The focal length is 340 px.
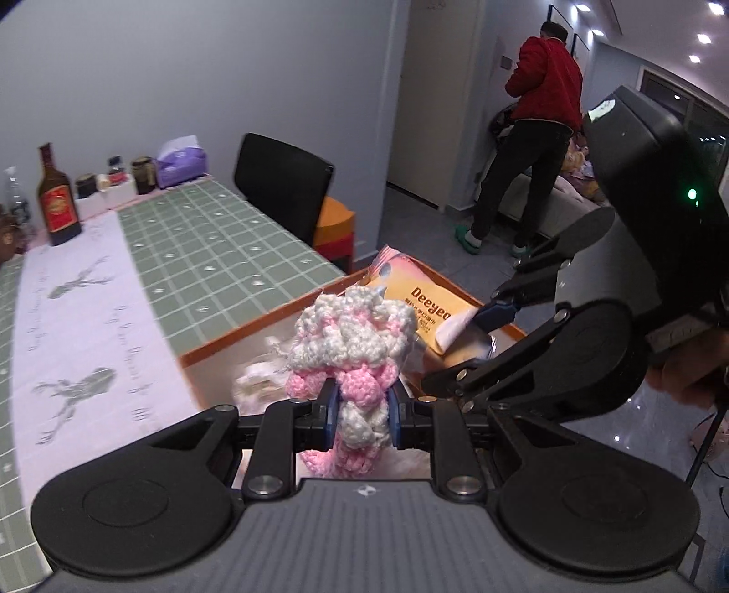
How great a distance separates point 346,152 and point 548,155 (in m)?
1.239

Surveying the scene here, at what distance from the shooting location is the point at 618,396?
0.314ft

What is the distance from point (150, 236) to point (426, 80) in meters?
2.321

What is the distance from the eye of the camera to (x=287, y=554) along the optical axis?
0.041 metres

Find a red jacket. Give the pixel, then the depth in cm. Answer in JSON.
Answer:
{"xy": [544, 87], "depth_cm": 134.2}

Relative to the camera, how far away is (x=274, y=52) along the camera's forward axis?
0.854m

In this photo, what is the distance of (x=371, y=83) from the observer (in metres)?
1.196

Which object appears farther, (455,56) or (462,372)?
(455,56)

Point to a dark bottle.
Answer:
[58, 201]

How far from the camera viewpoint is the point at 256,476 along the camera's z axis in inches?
2.45

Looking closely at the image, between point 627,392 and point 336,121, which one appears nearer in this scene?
point 627,392

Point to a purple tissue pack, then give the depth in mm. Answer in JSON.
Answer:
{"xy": [181, 162], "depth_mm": 798}

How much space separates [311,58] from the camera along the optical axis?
95.7cm

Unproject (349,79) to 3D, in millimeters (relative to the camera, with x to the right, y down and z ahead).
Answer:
(-60, -875, 1116)

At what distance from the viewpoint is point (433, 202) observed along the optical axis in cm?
263.7

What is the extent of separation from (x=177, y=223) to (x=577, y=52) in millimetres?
4074

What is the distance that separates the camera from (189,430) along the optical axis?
0.268 ft

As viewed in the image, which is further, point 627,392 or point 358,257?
point 358,257

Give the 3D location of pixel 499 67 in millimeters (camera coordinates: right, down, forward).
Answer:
(932, -1641, 1802)

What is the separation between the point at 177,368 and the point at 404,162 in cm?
265.9
